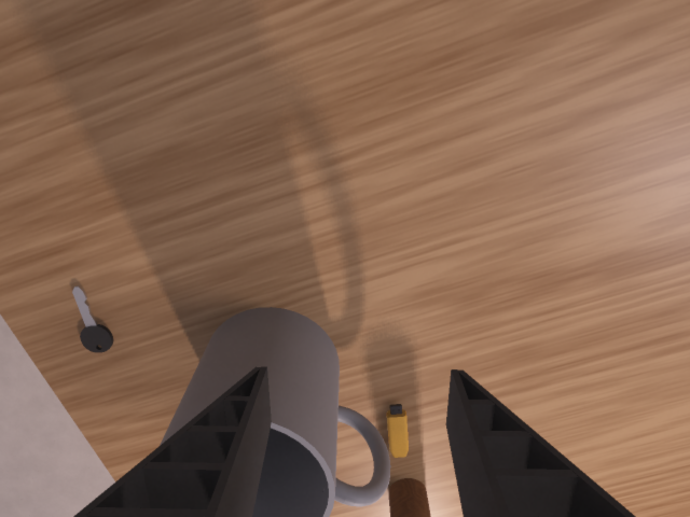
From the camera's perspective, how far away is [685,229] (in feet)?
0.99

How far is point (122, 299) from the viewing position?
32.4cm

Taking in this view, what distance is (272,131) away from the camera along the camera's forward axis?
0.28 meters

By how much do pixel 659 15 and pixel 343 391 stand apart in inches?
11.11

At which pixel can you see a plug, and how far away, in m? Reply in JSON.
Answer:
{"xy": [398, 431], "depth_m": 0.352}

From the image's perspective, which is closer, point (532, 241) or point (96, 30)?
point (96, 30)

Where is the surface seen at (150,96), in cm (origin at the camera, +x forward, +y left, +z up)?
(27.6, 10.5, 8.8)

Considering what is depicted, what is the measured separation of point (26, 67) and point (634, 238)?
0.35 m

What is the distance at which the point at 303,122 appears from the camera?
280 millimetres

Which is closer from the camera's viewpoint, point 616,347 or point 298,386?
point 298,386

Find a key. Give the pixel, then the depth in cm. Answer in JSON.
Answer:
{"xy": [92, 327], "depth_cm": 32.8}

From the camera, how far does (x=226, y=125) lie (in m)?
0.28

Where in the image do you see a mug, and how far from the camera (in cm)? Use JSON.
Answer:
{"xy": [293, 410], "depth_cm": 24.4}

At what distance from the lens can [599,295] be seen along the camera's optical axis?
31.9 cm

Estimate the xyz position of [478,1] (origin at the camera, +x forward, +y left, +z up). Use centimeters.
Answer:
(25.7, -6.7, 12.9)

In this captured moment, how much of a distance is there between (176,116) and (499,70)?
176mm

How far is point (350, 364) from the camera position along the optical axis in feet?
1.12

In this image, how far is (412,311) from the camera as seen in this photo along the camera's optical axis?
32.5 cm

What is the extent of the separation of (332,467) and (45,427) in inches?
47.18

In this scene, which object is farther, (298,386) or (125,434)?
(125,434)
